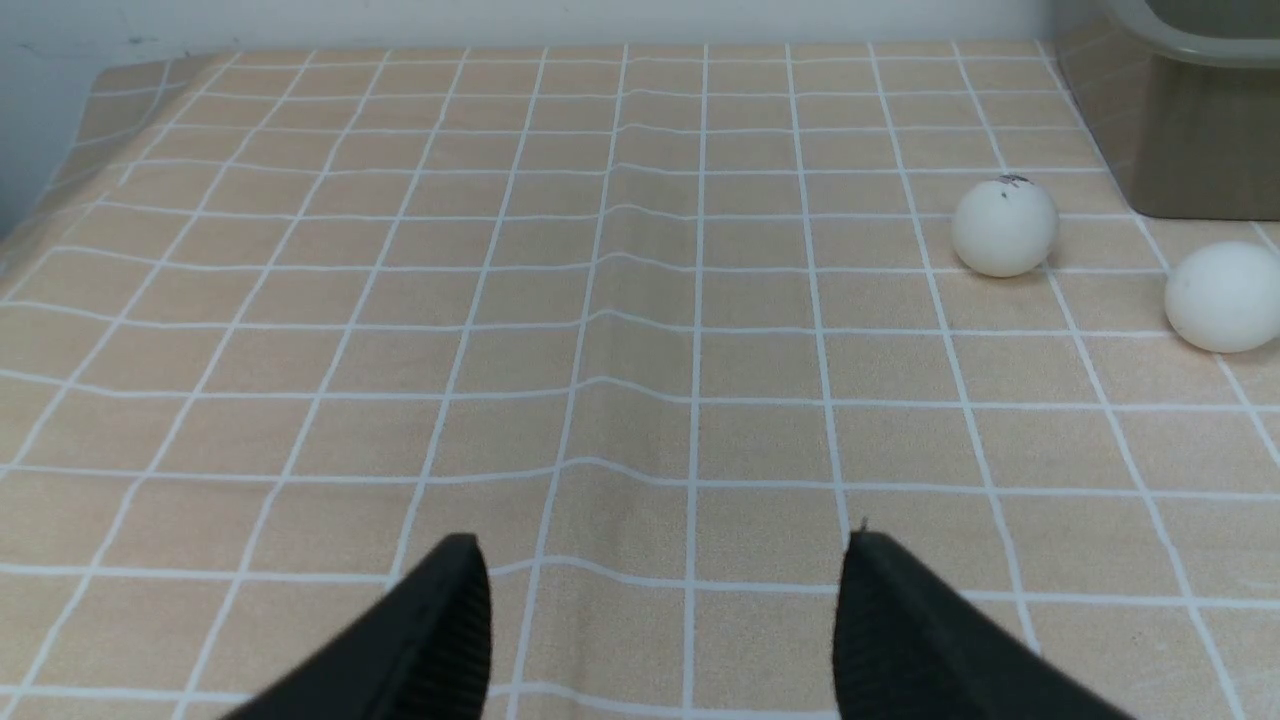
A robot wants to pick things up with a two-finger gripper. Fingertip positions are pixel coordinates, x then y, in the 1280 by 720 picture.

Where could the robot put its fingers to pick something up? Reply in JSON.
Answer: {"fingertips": [[914, 254], [1082, 259]]}

